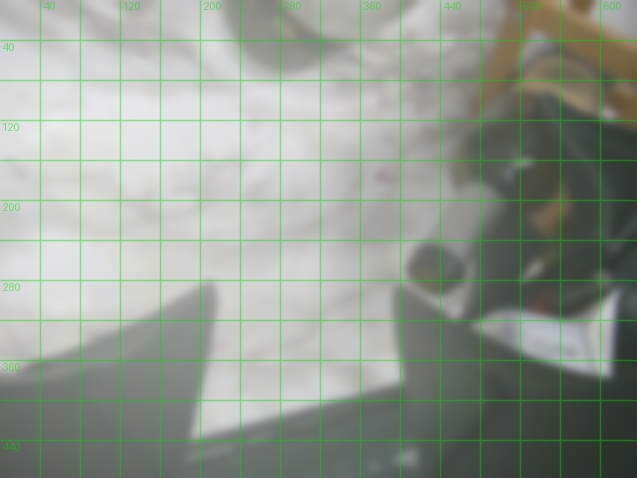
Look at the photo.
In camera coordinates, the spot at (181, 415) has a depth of 11.1 cm.
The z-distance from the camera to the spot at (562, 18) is 26.9 cm.
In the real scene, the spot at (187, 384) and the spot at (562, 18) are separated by 32.6 cm, point to point.
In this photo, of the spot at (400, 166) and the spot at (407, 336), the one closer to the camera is the spot at (407, 336).
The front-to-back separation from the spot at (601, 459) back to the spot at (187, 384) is 7.1 cm.
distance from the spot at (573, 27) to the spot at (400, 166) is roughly 15.8 cm
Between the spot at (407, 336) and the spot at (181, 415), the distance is 7.1 cm.
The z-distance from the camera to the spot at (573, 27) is 26.7 cm.
